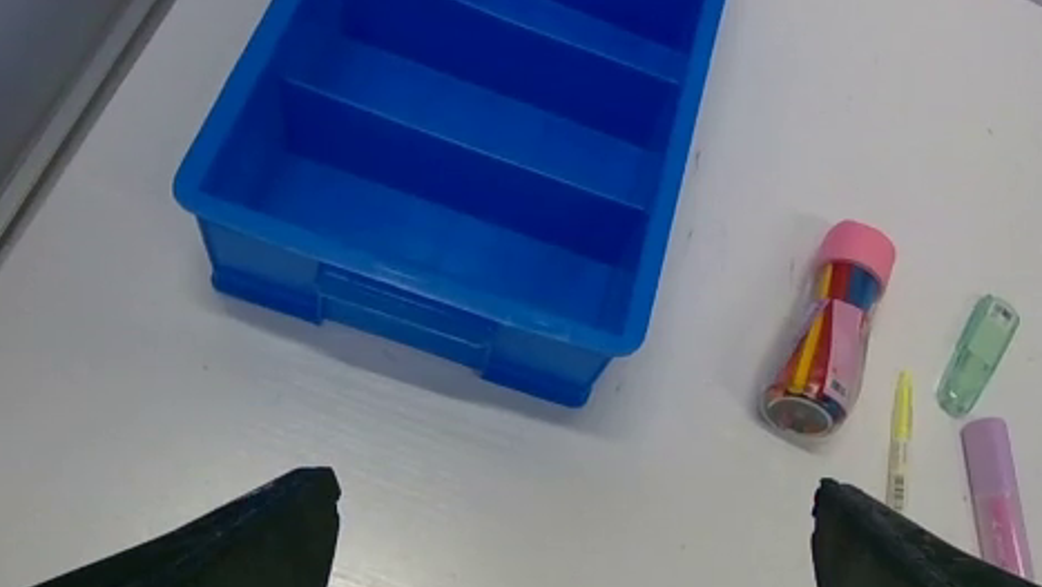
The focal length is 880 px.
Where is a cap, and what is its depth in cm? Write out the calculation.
Pixel: (851, 242)
Opposite edges: (827, 236), (893, 263)
Span in pixels = √((893 - 827)² + (263 - 236)²) = 71 px
Physical span ≈ 4.0 cm
Depth = focal length × physical span / span in pixels = 880 × 4.0 / 71 = 49.6 cm
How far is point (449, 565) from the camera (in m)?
0.398
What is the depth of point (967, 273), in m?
0.542
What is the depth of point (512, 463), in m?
0.423
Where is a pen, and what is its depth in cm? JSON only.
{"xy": [904, 378], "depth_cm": 50.0}
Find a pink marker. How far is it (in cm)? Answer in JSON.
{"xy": [1002, 545], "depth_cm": 46.5}
